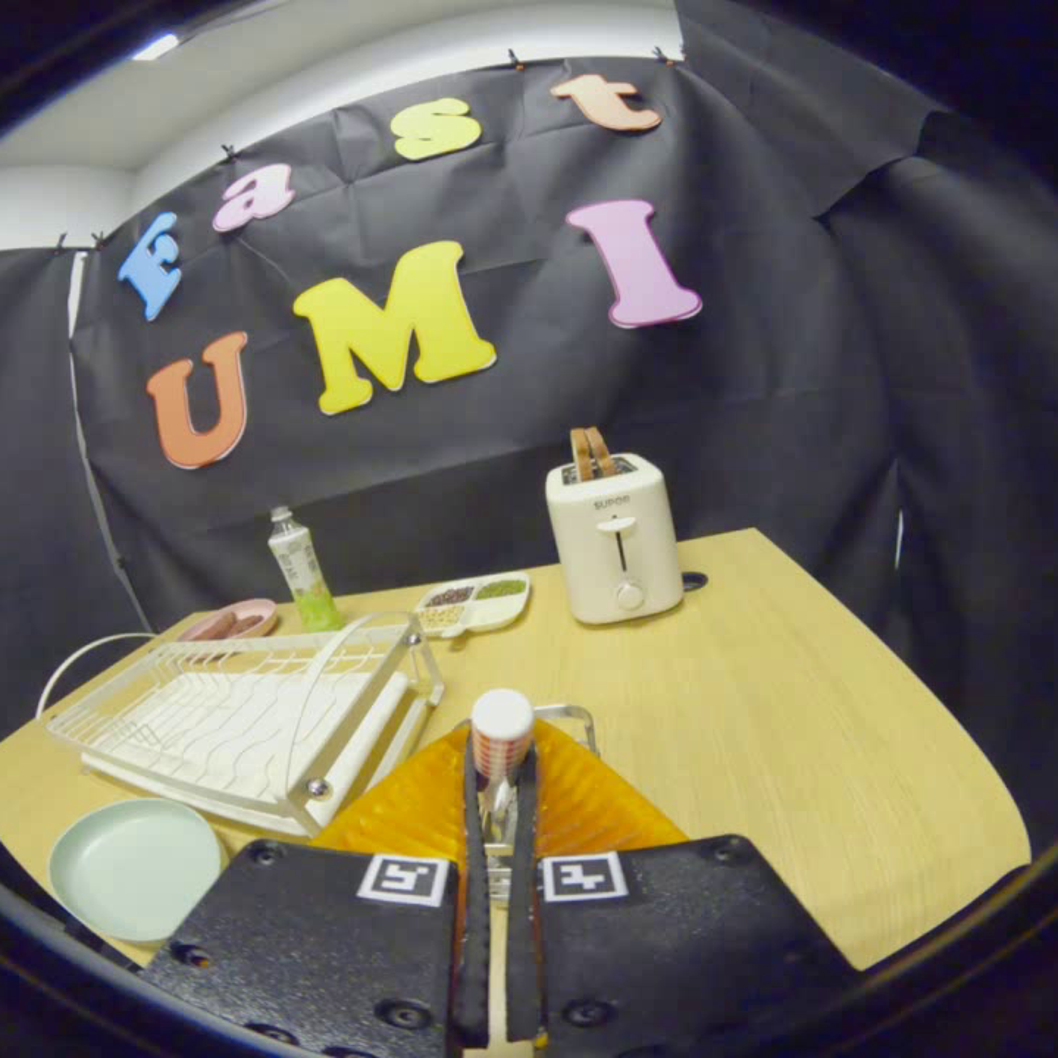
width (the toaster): 117 mm.
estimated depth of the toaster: 444 mm.
